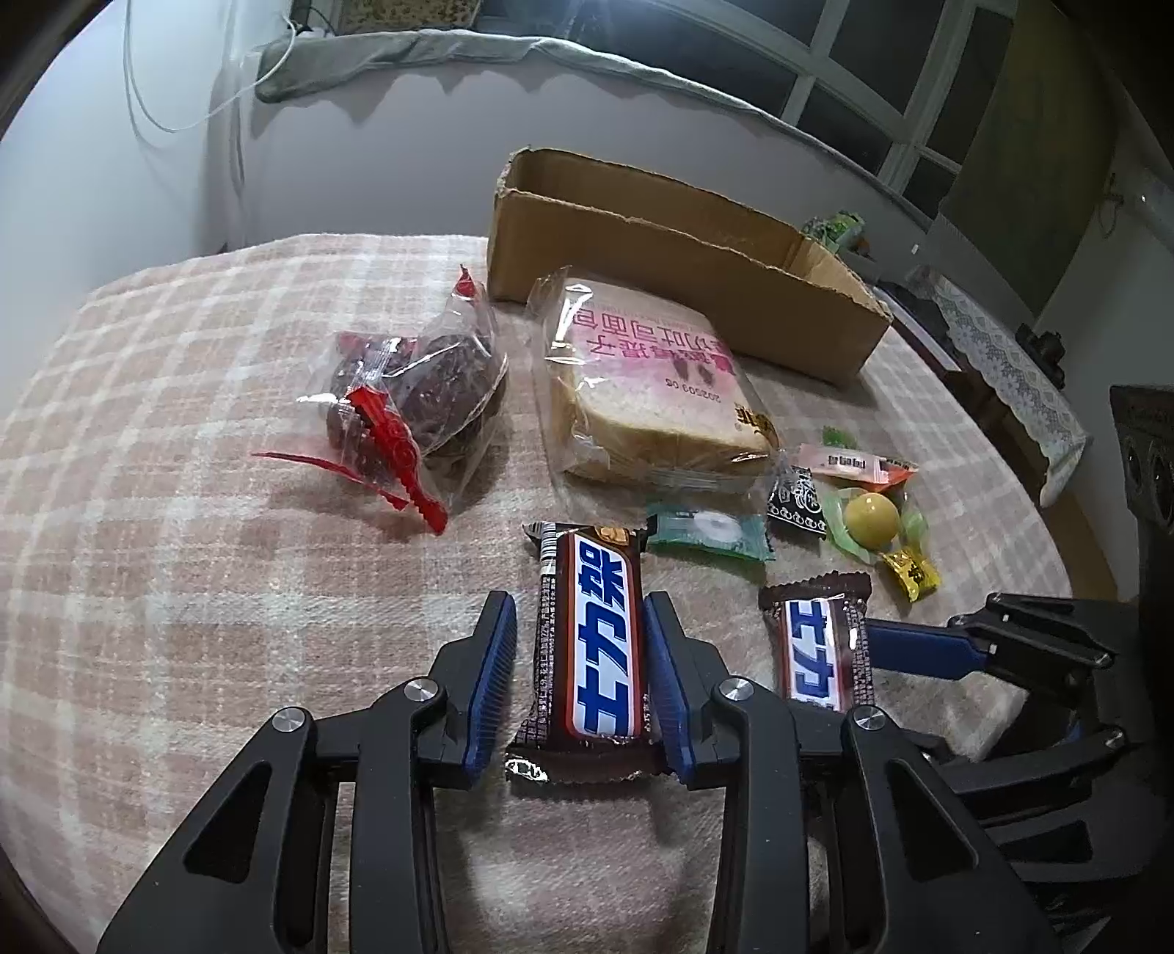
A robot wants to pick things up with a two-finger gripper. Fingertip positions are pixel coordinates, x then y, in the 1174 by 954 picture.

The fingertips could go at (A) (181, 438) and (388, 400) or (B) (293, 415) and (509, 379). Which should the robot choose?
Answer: B

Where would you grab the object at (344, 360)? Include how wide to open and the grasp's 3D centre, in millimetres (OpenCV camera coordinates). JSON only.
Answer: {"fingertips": [[319, 366], [508, 445]], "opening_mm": 89, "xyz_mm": [-65, -32, 156]}

